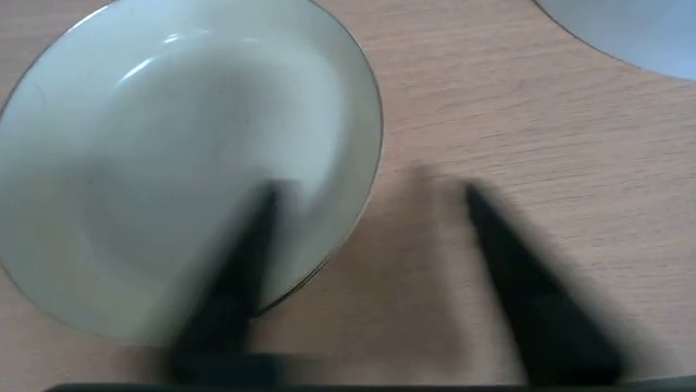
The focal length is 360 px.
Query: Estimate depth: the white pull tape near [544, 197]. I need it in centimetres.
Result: not in frame
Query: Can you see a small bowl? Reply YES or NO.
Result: YES
